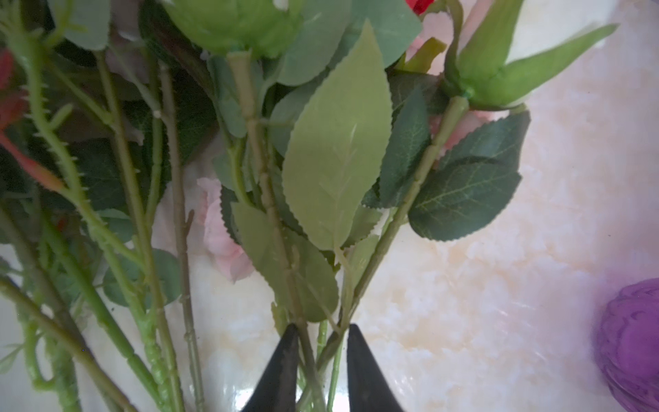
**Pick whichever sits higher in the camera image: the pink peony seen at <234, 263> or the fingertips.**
the pink peony seen at <234, 263>

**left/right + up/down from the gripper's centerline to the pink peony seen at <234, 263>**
0.040 m to the left, 0.014 m up

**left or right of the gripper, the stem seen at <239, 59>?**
left

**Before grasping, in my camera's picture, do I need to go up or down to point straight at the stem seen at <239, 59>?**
up

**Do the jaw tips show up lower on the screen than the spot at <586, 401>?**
no

